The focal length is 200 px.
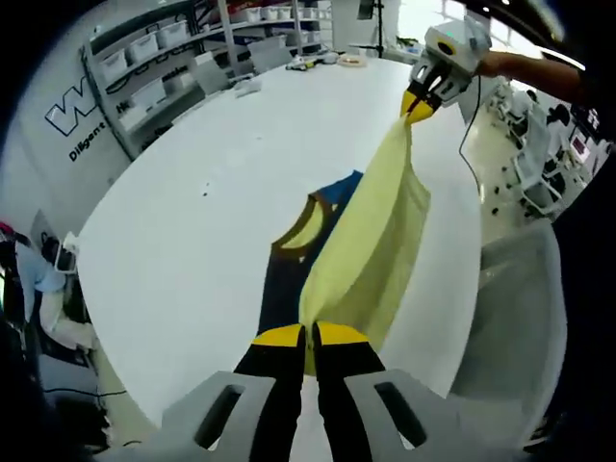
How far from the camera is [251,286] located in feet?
0.99

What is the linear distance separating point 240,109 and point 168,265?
2.141 feet

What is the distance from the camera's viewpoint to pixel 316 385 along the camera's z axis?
0.22m

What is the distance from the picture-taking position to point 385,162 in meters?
0.20

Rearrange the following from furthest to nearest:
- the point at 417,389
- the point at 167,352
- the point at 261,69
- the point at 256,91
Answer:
the point at 261,69
the point at 256,91
the point at 167,352
the point at 417,389

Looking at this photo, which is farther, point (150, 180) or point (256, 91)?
point (256, 91)

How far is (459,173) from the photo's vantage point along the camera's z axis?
0.41m

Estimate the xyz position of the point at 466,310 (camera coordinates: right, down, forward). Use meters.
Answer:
(0.255, 0.132, 0.248)

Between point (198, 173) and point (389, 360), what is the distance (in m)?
0.58

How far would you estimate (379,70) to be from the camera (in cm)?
96.1

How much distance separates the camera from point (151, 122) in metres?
1.53

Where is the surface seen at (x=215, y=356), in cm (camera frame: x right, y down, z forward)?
(-14.7, 19.0, 24.1)

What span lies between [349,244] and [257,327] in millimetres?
205

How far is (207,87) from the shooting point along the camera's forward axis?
1.44 metres

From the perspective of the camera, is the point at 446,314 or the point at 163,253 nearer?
the point at 446,314

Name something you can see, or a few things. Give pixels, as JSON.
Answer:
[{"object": "yellow garment", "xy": [370, 251]}]

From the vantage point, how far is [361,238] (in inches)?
6.18

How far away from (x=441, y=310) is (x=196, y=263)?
0.42 m
